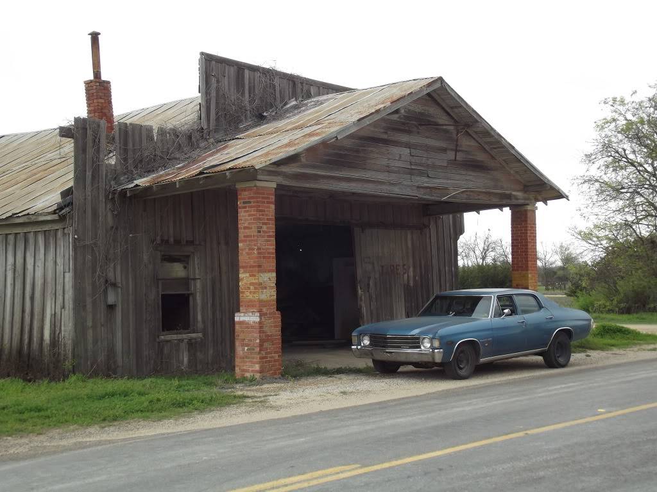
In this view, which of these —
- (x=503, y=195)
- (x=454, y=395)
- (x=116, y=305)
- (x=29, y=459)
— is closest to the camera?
(x=29, y=459)

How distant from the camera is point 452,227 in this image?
2188cm

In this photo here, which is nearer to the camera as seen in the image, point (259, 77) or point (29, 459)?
point (29, 459)

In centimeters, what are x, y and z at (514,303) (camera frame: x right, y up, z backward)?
(338, -104, -1393)

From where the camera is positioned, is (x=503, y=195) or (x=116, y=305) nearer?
(x=116, y=305)

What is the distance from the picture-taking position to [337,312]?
22.2 m

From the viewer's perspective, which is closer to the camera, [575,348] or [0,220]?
[0,220]

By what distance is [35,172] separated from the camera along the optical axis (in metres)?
16.8

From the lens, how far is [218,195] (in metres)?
15.4

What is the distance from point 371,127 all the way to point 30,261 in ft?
22.6

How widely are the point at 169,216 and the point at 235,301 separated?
2229 millimetres

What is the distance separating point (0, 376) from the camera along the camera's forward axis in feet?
46.8

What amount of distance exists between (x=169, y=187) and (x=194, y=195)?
172 centimetres

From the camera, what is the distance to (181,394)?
36.6 feet

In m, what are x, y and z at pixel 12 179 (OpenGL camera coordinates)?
(-6.99, 1.47, -17.00)

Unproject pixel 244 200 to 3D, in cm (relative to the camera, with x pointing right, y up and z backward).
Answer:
(-141, 76, -1296)

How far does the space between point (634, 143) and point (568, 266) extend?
6.69m

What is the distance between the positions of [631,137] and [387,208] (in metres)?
21.7

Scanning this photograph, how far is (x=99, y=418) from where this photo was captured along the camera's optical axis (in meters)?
9.78

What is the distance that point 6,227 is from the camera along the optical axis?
570 inches

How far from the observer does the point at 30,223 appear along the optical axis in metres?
14.0

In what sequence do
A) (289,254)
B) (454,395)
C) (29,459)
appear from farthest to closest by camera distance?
(289,254)
(454,395)
(29,459)

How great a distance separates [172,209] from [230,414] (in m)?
5.70
